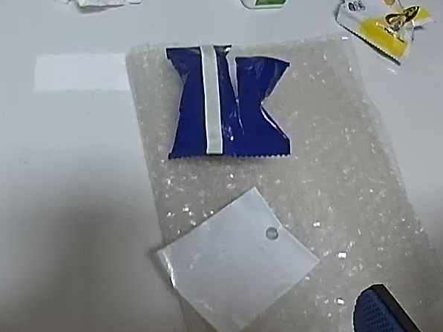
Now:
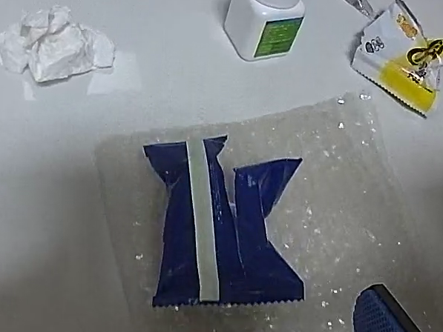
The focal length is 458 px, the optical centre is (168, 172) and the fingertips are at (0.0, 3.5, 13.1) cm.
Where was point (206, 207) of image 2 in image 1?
[214, 89]
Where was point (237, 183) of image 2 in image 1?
[238, 69]
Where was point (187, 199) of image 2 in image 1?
[199, 84]
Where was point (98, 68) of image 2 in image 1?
[129, 3]
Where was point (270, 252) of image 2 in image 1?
[264, 120]
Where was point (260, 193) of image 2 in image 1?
[256, 76]
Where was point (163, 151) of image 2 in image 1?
[182, 52]
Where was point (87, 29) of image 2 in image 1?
out of view
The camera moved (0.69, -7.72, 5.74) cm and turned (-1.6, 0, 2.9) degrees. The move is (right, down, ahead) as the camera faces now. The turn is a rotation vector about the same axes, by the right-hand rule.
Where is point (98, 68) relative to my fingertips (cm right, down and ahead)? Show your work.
Same point in image 1: (129, 3)
Lens distortion: too large to triangulate
Depth by eye ≈ 29.3 cm
Right of the camera ≈ -4.6 cm
Down from the camera ≈ -6.9 cm
From the fingertips = (right, down, depth) - fingertips = (-4.6, -6.9, 29.3) - (0.0, 3.5, 13.1) = (-4.6, -10.4, 16.2) cm
Would the fingertips close on that exact spot? no
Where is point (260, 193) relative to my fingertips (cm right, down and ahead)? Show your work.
Same point in image 1: (256, 76)
Lens distortion: small
With the camera's turn undone = (256, 76) rotated by (1.6, 0, -2.9) degrees = (251, 58)
Parallax in y = 58 - 193 = -135 px
Pixels from centre = 58 - 172 = -114 px
Depth = (focal length * move down - pixels from centre * move ahead) / parallax = (458 * (-7.72) - (-114) * 5.74) / (-135) = (-3535.76 - (-654.36)) / (-135) = -2881.4 / (-135) = 21.3 cm
Right of the camera = (x - centre x) * depth / focal length = (260 - 168) * 21.3 / 458 = 4.3 cm
Down from the camera = (y - centre y) * depth / focal length = (193 - 172) * 21.3 / 458 = 1.0 cm
From the fingertips = (right, down, depth) - fingertips = (4.3, 1.0, 21.3) - (0.0, 3.5, 13.1) = (4.3, -2.5, 8.2) cm
Would the fingertips close on that exact spot? no
